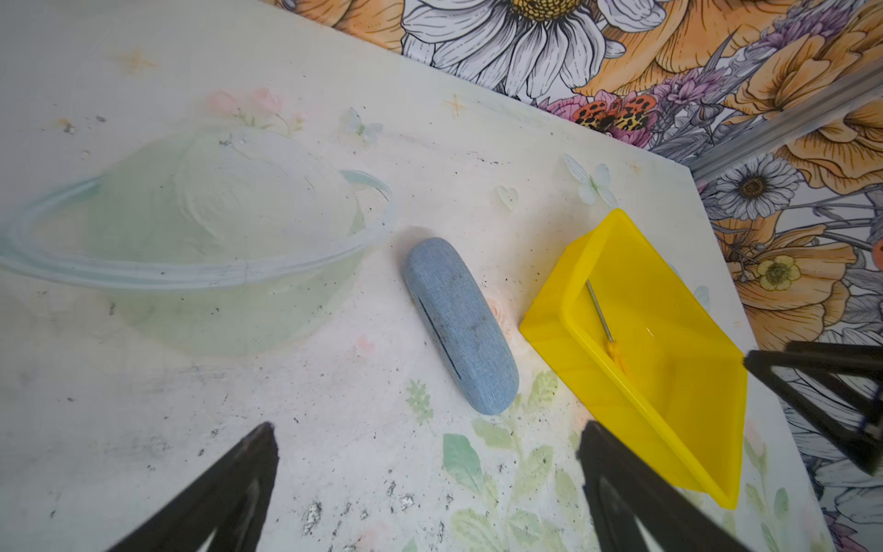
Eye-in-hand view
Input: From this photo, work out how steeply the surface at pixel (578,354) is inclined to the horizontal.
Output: 86 deg
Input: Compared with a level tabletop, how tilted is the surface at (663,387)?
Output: 2 deg
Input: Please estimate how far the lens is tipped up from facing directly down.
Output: 33 deg
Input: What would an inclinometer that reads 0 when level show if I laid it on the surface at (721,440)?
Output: 86 deg
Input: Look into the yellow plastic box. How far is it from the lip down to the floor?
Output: 0.072 m
